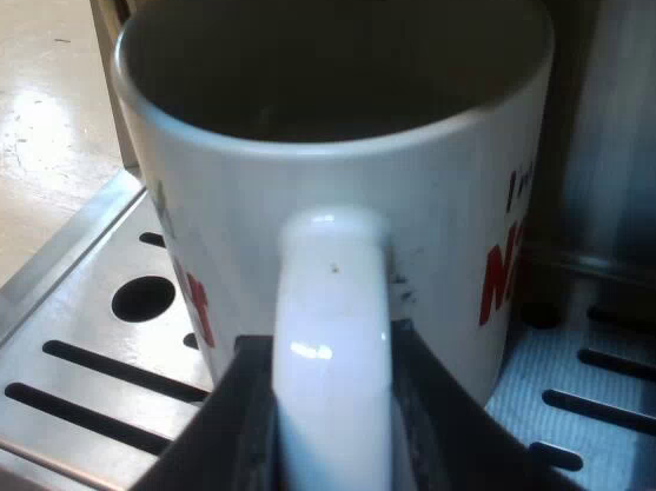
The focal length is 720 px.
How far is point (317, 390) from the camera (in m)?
0.093
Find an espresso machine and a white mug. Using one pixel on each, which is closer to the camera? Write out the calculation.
Espresso machine: at (73, 379), depth ≈ 19.5 cm
White mug: at (309, 219), depth ≈ 11.8 cm
Depths: 11.8 < 19.5
Closer: white mug
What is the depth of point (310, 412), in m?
0.092
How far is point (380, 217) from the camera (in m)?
0.119
